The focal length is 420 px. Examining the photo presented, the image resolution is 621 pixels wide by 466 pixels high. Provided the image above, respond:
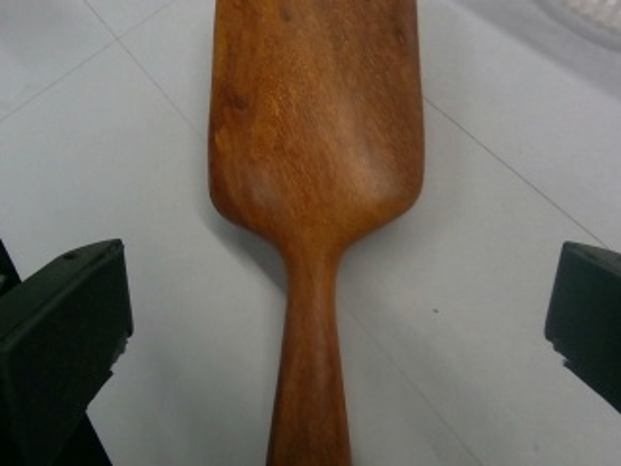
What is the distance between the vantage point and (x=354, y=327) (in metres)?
0.168

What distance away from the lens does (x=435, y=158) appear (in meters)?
0.189

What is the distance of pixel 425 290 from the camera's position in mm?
170

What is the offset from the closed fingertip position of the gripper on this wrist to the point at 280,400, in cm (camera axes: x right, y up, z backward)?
(-1.6, -5.1, -3.0)

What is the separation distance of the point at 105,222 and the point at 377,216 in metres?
0.131

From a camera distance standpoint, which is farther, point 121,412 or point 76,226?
point 76,226

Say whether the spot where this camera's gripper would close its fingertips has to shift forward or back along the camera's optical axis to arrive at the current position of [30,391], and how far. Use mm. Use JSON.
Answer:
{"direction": "back", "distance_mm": 54}

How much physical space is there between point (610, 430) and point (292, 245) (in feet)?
0.413

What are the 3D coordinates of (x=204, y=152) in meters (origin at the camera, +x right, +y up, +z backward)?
(-0.052, 0.040, -0.206)

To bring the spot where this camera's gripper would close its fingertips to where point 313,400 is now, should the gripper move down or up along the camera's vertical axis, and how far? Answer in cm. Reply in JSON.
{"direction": "down", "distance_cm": 4.9}

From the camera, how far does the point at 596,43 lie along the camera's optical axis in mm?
199

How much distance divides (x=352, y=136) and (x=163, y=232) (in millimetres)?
99

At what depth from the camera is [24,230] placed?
0.203 meters

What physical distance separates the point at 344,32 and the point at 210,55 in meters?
0.099

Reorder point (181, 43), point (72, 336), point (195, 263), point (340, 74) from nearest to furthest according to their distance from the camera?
1. point (72, 336)
2. point (340, 74)
3. point (195, 263)
4. point (181, 43)

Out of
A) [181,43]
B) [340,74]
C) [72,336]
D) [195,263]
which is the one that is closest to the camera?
[72,336]

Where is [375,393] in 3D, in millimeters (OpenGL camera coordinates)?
(24, -60, -159)

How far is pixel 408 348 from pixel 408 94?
0.095m

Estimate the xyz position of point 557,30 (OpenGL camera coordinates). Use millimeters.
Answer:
(119, 98, -205)

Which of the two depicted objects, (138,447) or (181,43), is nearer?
(138,447)

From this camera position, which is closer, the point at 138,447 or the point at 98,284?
the point at 98,284

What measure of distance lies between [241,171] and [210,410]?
9.4 cm

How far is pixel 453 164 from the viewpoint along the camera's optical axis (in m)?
0.187

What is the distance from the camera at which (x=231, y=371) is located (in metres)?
0.168

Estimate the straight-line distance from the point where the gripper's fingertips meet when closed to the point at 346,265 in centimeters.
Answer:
6.5

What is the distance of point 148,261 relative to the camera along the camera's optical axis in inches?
7.44

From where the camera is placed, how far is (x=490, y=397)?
0.505ft
